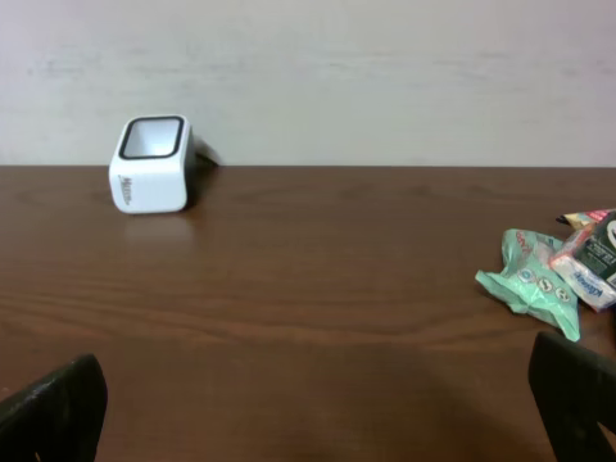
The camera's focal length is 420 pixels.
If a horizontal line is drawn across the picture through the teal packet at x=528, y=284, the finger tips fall below it.
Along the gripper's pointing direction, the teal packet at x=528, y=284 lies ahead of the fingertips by 8.4 in.
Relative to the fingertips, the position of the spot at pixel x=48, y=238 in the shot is higher.
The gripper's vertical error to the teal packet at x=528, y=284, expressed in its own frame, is 4.2 in down.
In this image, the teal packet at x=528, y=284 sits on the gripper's right.
